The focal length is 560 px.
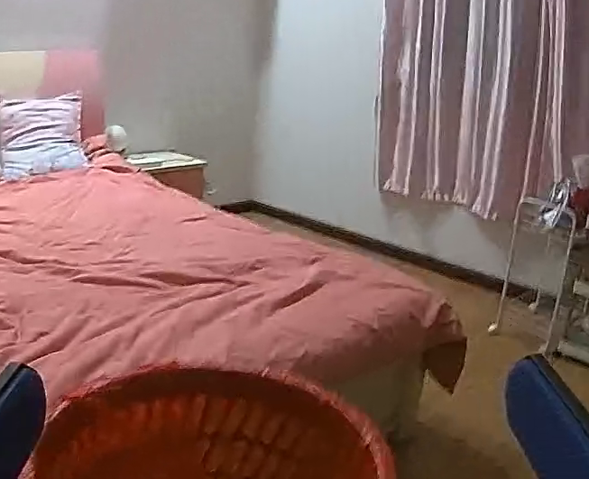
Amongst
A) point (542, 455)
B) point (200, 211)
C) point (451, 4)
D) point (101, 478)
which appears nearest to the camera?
point (542, 455)

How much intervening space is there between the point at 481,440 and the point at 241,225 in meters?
0.98

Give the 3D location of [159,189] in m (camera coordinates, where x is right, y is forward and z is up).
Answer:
(-0.514, 2.070, 0.186)

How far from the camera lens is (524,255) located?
235.9 cm

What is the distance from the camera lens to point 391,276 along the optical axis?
54.82 inches

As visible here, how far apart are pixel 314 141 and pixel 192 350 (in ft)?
7.68

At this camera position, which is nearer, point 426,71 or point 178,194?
point 178,194

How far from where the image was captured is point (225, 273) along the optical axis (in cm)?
135.6

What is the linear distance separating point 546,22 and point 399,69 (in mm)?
800

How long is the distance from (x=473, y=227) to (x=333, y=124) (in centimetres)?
99.4

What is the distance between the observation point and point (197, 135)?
3154 millimetres

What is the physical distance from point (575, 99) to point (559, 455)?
91.88 inches

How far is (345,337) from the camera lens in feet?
3.63

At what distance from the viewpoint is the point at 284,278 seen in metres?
1.35

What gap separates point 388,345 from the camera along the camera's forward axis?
3.866ft

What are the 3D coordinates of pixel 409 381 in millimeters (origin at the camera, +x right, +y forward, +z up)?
(294, 1382, -366)

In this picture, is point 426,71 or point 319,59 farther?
point 319,59

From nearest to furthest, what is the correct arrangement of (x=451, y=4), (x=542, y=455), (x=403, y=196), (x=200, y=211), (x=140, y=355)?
(x=542, y=455) → (x=140, y=355) → (x=200, y=211) → (x=451, y=4) → (x=403, y=196)

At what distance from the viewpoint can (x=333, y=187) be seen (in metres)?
3.14

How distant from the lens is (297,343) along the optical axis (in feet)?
3.43

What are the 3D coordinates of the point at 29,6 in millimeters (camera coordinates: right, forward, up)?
(-1255, 2253, 1088)

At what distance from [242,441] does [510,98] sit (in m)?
2.12

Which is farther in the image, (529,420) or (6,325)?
(6,325)
